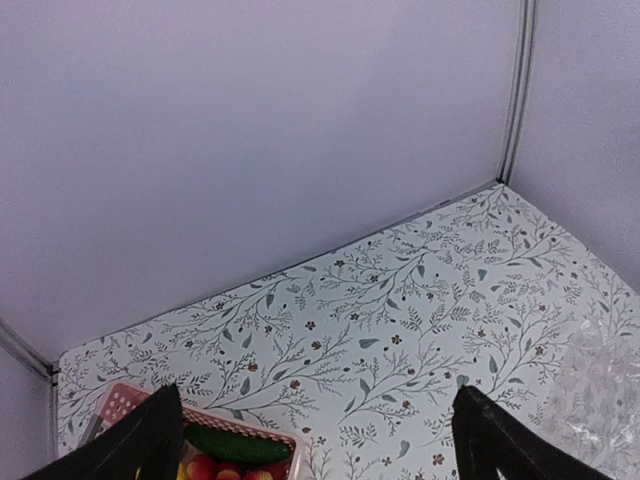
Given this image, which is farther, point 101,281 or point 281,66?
point 101,281

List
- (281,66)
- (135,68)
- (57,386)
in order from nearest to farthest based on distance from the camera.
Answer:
(135,68) → (281,66) → (57,386)

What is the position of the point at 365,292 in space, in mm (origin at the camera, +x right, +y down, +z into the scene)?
(85, 100, 591)

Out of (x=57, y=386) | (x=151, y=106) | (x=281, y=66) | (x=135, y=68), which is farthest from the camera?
(x=57, y=386)

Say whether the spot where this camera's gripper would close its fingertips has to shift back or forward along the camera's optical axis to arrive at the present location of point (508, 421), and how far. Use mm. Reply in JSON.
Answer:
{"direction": "back", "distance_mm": 26}

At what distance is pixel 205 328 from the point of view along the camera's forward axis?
56.3 centimetres

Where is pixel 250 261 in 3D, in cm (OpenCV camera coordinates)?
(-12.3, 4.8, 62.1)

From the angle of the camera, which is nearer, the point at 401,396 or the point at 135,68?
the point at 135,68

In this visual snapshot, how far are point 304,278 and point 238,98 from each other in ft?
1.120

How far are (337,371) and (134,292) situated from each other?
374 millimetres

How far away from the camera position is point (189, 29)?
1.169ft

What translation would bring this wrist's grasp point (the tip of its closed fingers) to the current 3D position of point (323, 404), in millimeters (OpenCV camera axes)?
(9, 189, 353)

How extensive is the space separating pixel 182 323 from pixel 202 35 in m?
0.475

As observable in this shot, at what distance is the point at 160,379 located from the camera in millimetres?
491

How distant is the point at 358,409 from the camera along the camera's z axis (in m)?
0.434

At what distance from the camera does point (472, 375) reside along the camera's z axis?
44.5cm

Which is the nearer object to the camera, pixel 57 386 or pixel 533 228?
pixel 57 386

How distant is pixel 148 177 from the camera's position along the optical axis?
44.6cm

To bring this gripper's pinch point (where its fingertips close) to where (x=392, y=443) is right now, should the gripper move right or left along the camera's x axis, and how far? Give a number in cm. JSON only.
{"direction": "right", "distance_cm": 10.0}

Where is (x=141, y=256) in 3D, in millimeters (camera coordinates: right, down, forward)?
(-288, 35, 510)

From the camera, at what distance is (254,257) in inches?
24.40

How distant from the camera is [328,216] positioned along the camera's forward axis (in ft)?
2.098

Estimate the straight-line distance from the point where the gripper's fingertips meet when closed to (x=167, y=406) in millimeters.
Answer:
45

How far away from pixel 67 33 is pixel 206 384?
533 millimetres

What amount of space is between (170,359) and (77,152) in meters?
0.362

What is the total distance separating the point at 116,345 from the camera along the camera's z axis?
54.4 cm

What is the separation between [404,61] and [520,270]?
1.448 ft
